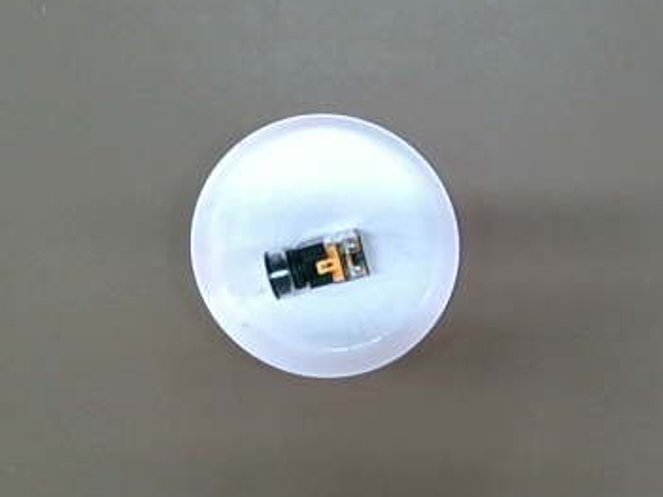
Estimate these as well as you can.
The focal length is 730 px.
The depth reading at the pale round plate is 20 inches.
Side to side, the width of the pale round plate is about 7 inches.
